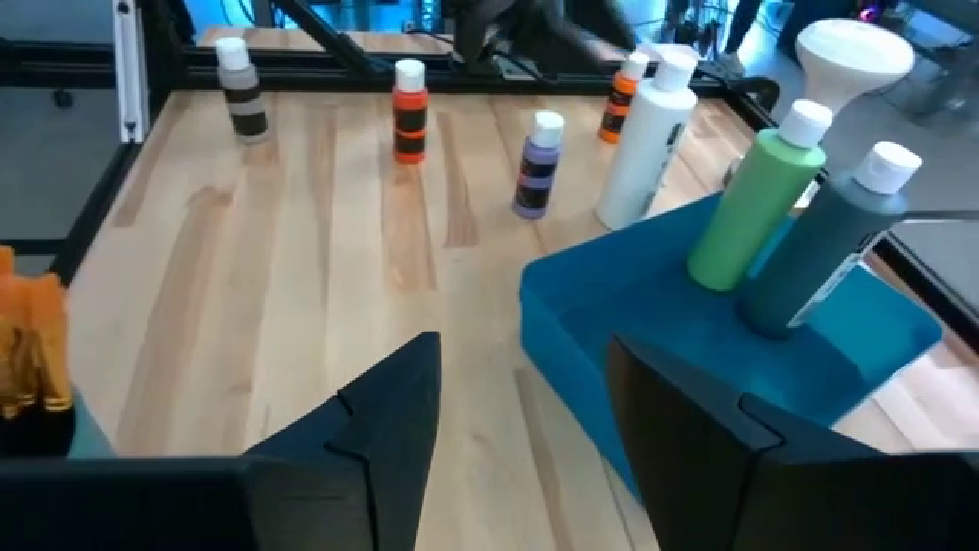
### If the grey bottle at x=858, y=205 were pushed straight away from the white bottle at x=664, y=101, which way would it move from the camera's view, right or left?
A: left
B: right
B

### Looking from the camera, where would a wedge on the white bottle at x=664, y=101 stop it from drifting sideways into the grey bottle at x=858, y=205, right or left?
A: left
B: right
B

### If I push the green bottle at x=783, y=161 from its right side, will it move toward the centre or away from the centre of the photo?
A: away from the centre
B: toward the centre
B

